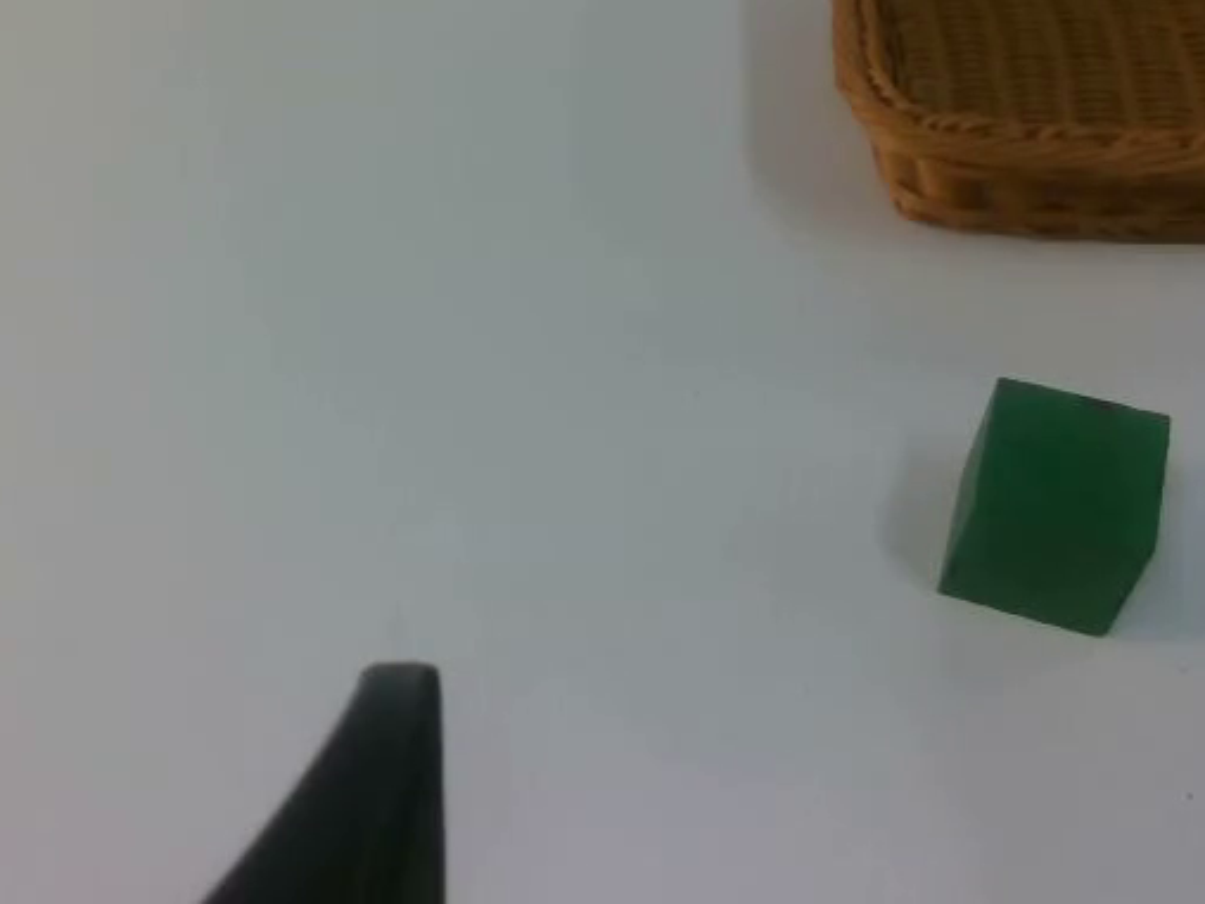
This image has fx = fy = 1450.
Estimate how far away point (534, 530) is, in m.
0.466
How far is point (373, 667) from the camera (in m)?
0.436
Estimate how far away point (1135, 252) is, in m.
0.530
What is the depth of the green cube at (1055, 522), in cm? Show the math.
Real size ≈ 6.7 cm
Edges: (1033, 617), (1086, 396)
Apparent size = sqrt((1086 - 1033)^2 + (617 - 396)^2) = 227 px
Distance from the camera = focal length * real size / apparent size = 1450 * 6.7 / 227 = 42.8 cm
